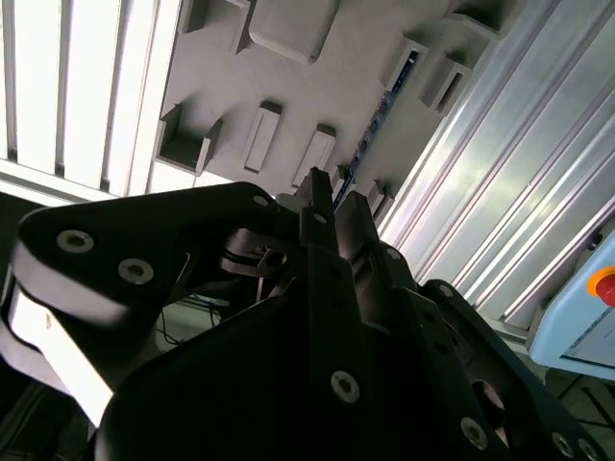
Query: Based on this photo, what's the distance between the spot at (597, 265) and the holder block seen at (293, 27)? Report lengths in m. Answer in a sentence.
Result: A straight line from the spot at (597, 265) to the holder block seen at (293, 27) would be 0.350 m long.
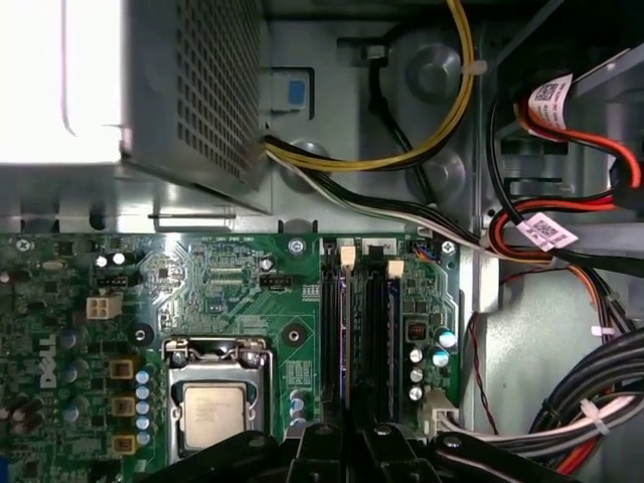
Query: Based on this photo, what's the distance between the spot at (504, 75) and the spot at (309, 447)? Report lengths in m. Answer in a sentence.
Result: A straight line from the spot at (504, 75) to the spot at (309, 447) would be 0.183 m long.
